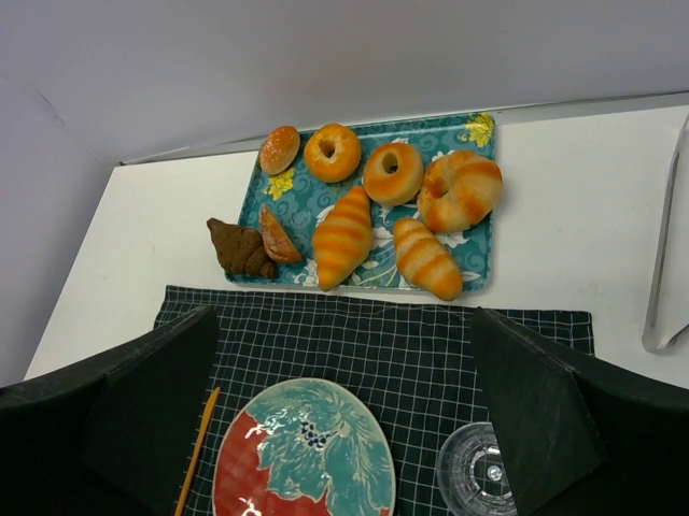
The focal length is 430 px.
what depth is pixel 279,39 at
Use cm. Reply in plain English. Seen from the camera, pixel 279,39 lies at a depth of 55.9 cm.
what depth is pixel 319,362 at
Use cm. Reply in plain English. Seen from the camera, pixel 319,362 lies at a depth of 53.1 cm.
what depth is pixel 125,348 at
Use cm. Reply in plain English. Seen from the camera, pixel 125,348 lies at a depth of 10.2 cm.
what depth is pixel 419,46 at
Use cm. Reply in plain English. Seen from the camera, pixel 419,46 lies at a depth of 53.3 cm.
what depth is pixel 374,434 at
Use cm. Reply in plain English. Seen from the camera, pixel 374,434 lies at a depth of 45.2 cm.
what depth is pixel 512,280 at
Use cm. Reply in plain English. Seen from the camera, pixel 512,280 lies at a depth of 48.8 cm.
